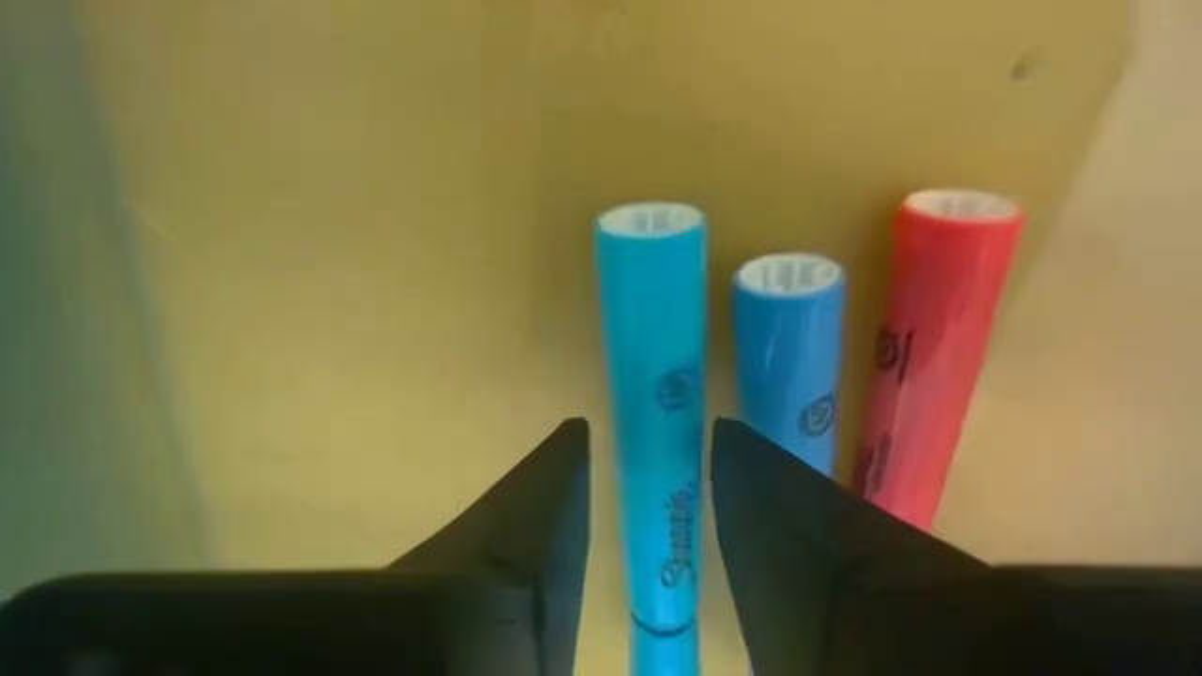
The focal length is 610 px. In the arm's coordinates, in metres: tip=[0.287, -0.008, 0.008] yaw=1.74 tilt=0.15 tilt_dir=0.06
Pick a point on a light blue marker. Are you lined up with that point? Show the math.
Light blue marker: at (652, 442)
Spot straight below the gripper: (653, 445)
Offset right in the image ≈ -0.001 m
Offset up in the image ≈ 0.002 m
Image right, in the arm's axes = (cos(yaw), sin(yaw)) = (cos(1.74), sin(1.74)) = (-0.168, 0.986)
Image up, in the arm's axes = (-sin(yaw), cos(yaw)) = (-0.986, -0.168)
Move = offset right × image right + offset up × image up = -0.001 × (-0.168, 0.986) + 0.002 × (-0.986, -0.168) = (-0.002, -0.001) m
Target = tip + move = (0.287, -0.008) + (-0.002, -0.001) = (0.285, -0.009) m
Distance to move = √((-0.002)² + (-0.001)²) = 0.002 m
Lined up (within 0.02 m)? 0.002 < 0.02, so yes
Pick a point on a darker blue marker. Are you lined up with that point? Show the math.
Darker blue marker: at (791, 357)
Spot straight below the gripper: (653, 445)
Offset right in the image ≈ 0.022 m
Offset up in the image ≈ 0.018 m
Image right, in the arm's axes = (cos(yaw), sin(yaw)) = (cos(1.74), sin(1.74)) = (-0.168, 0.986)
Image up, in the arm's axes = (-sin(yaw), cos(yaw)) = (-0.986, -0.168)
Move = offset right × image right + offset up × image up = 0.022 × (-0.168, 0.986) + 0.018 × (-0.986, -0.168) = (-0.021, 0.019) m
Target = tip + move = (0.287, -0.008) + (-0.021, 0.019) = (0.266, 0.011) m
Distance to move = √((-0.021)² + 0.019²) = 0.028 m
Lined up (within 0.02 m)? 0.028 ≥ 0.02, so no
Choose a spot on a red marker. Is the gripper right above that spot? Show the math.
Red marker: at (940, 348)
Spot straight below the gripper: (653, 445)
Offset right in the image ≈ 0.048 m
Offset up in the image ≈ 0.019 m
Image right, in the arm's axes = (cos(yaw), sin(yaw)) = (cos(1.74), sin(1.74)) = (-0.168, 0.986)
Image up, in the arm's axes = (-sin(yaw), cos(yaw)) = (-0.986, -0.168)
Move = offset right × image right + offset up × image up = 0.048 × (-0.168, 0.986) + 0.019 × (-0.986, -0.168) = (-0.027, 0.044) m
Target = tip + move = (0.287, -0.008) + (-0.027, 0.044) = (0.260, 0.036) m
Distance to move = √((-0.027)² + 0.044²) = 0.052 m
Lined up (within 0.02 m)? 0.052 ≥ 0.02, so no
